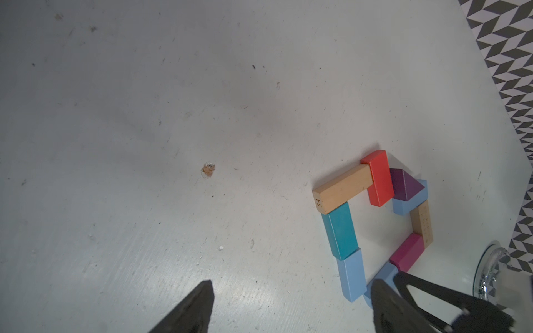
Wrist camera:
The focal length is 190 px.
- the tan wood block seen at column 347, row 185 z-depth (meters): 0.213
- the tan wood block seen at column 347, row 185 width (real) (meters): 0.029
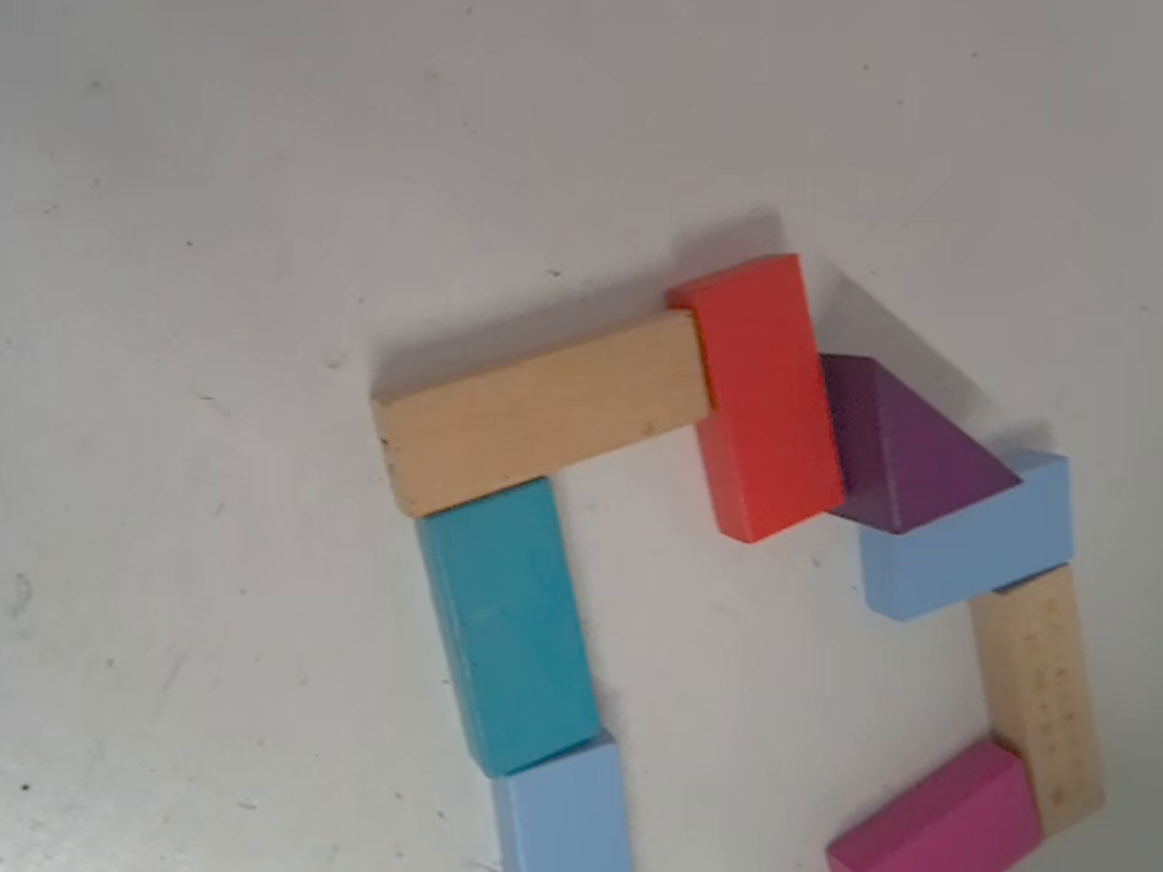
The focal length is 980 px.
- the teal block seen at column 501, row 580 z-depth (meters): 0.224
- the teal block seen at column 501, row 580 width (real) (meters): 0.032
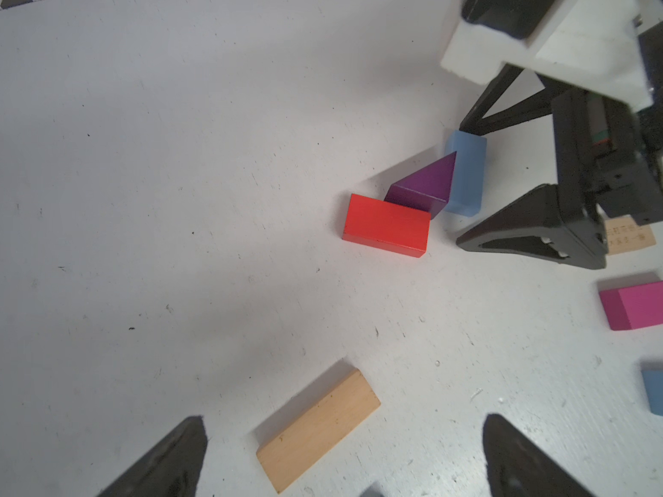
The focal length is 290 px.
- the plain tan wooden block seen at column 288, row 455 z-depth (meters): 0.166
